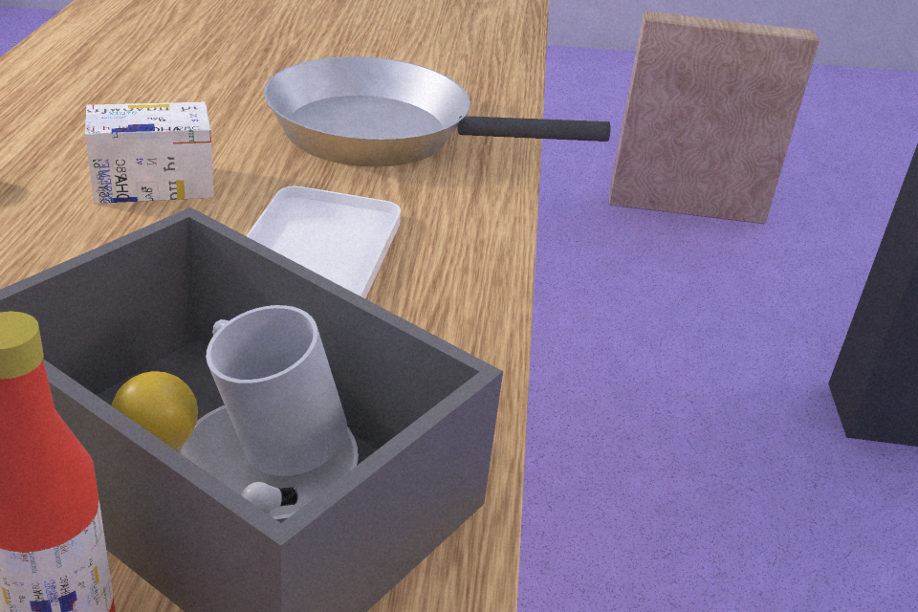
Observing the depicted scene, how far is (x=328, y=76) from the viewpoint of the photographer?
4.221 feet

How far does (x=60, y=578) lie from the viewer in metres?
0.535

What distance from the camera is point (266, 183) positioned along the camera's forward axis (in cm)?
109.8

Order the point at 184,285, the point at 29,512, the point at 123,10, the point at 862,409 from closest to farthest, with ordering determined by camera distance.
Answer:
the point at 29,512, the point at 184,285, the point at 123,10, the point at 862,409

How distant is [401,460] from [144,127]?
559 mm

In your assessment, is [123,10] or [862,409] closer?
[123,10]

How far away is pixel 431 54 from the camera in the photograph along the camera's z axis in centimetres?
145.5

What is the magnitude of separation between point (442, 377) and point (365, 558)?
135 millimetres

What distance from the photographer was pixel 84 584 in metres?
0.549

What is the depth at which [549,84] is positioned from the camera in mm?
3305

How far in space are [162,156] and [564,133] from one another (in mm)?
428

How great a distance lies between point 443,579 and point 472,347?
0.259 metres

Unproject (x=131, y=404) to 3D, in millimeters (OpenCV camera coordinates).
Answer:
(-213, 64, 671)

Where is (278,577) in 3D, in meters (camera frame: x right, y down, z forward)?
(-0.095, 0.143, 0.544)

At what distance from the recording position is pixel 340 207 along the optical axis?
1.062 meters

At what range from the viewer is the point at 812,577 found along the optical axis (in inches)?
65.50

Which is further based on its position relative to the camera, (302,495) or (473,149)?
(473,149)
